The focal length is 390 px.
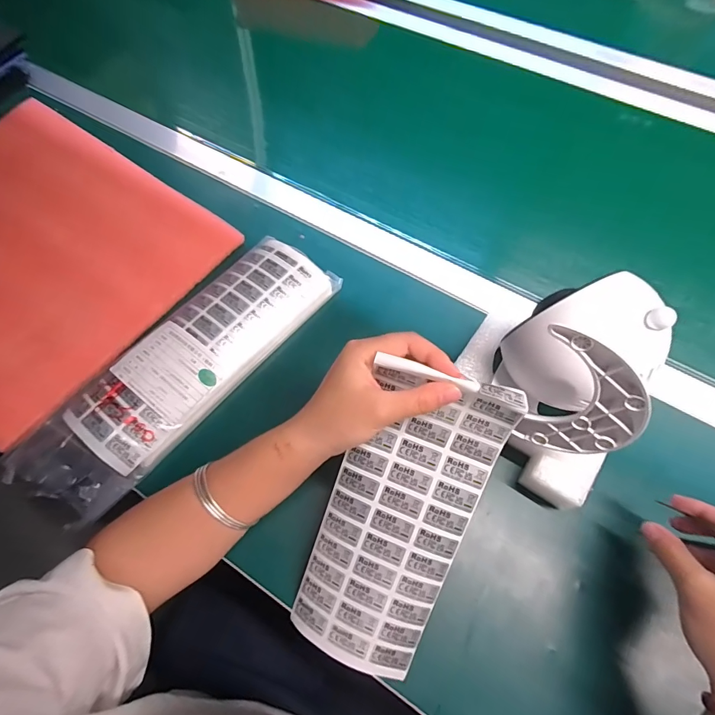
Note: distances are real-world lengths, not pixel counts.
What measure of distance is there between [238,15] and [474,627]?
45.88 inches

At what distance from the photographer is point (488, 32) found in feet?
2.751

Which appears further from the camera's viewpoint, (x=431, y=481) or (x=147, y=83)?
(x=147, y=83)

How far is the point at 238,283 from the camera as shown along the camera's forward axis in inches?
16.33

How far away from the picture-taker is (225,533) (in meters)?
0.300

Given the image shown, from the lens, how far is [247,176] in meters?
1.021

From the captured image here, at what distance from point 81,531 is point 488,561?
14.01 inches

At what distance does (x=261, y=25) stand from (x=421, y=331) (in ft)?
2.879

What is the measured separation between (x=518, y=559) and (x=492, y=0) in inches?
48.73

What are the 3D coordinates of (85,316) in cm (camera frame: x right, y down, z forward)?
(-28.6, -4.2, 40.4)

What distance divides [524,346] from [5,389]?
1.559 ft

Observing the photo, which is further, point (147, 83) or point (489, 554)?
point (147, 83)

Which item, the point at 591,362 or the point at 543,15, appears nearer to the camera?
the point at 591,362

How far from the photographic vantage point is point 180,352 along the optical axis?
372 millimetres

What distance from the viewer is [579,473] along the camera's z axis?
330 millimetres

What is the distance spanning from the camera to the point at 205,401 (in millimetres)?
372

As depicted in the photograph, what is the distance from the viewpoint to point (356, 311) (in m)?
0.452

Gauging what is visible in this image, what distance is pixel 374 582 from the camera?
0.948ft

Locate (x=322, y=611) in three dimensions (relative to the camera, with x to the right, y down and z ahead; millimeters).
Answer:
(-27, 198, 295)

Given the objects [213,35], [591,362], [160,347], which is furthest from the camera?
[213,35]

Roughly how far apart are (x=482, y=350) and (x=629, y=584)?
0.233m

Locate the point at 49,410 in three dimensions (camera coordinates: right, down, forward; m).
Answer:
(-0.294, 0.051, 0.360)

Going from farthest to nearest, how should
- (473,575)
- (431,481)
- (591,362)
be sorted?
(473,575) > (431,481) > (591,362)
